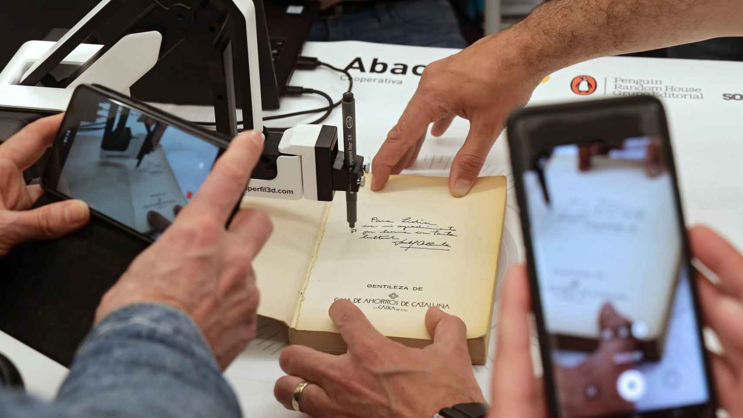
The straight-line distance between the open book near column 386, row 261 and the black pen near column 349, row 152 is 0.085 m.
In this image, the depth of the black pen near column 349, row 152 is roughly 0.731 m.
